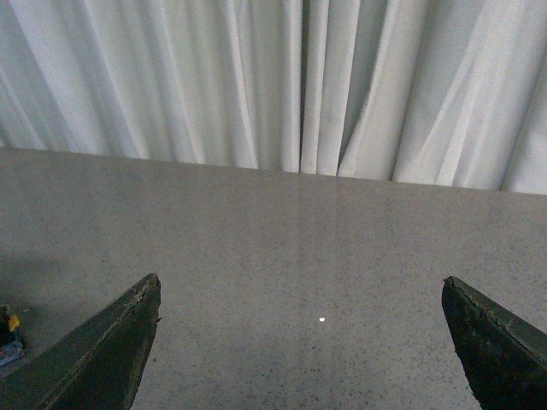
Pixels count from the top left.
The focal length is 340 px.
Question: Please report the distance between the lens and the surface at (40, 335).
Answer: 14.4 inches

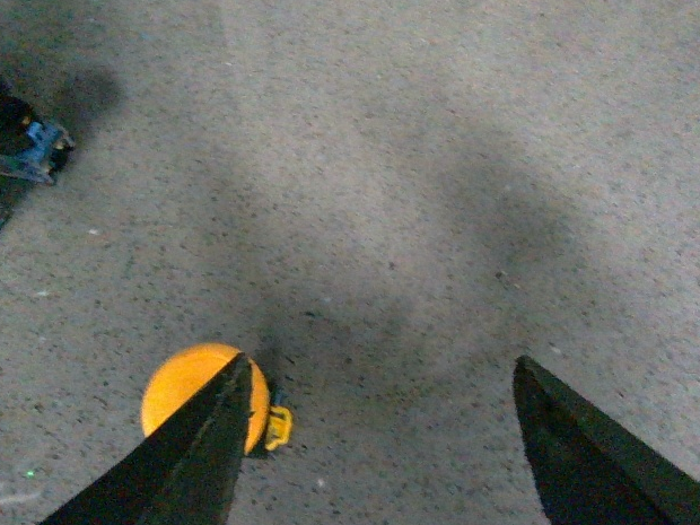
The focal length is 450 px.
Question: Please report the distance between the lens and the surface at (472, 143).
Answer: 10.5 inches

